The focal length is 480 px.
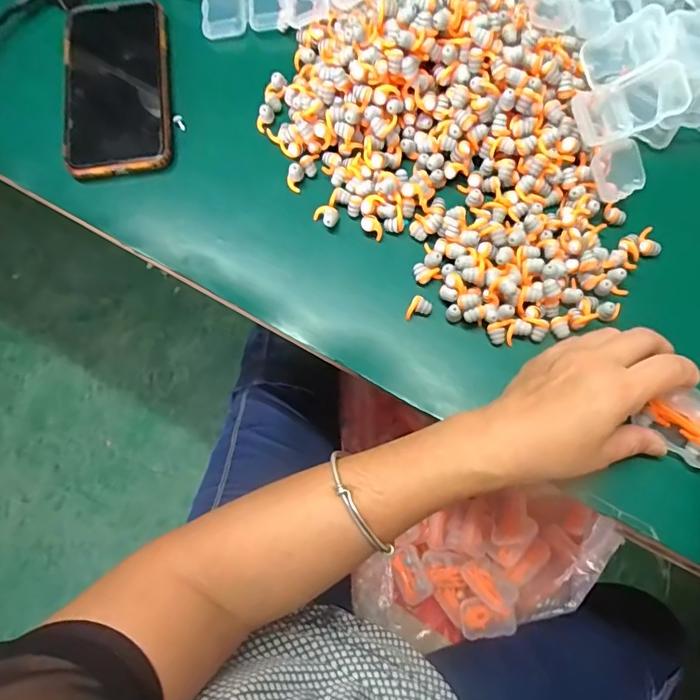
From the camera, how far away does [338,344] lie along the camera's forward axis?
341mm

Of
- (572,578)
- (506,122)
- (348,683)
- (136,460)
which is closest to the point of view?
(348,683)

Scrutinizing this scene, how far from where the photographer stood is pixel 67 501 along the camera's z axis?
1.037 m

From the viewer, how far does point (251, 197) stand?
377 millimetres

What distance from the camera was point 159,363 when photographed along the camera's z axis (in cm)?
110.3

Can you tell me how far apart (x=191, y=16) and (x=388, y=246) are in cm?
26.5

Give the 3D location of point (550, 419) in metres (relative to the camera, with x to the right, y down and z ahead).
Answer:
(0.113, 0.039, 0.265)

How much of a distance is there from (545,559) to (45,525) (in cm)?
103.0

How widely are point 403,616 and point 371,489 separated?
297 millimetres

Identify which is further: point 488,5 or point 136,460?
point 136,460

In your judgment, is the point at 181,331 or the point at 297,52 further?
the point at 181,331

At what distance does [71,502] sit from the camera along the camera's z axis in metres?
1.039

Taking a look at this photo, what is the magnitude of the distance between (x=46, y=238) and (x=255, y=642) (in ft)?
3.689

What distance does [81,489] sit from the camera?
1.038 metres

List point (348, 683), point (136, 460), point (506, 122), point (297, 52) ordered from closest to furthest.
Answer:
point (348, 683)
point (506, 122)
point (297, 52)
point (136, 460)

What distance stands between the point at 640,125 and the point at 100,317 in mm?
1120

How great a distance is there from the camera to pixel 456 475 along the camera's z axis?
266 mm

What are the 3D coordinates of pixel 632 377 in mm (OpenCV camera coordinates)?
(157, 15, 260)

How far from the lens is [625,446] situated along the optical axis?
282 millimetres

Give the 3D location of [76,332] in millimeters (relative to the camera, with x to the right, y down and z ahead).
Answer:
(-628, -37, 1159)

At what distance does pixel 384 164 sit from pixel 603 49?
0.194 m

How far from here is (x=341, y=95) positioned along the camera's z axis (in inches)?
14.48
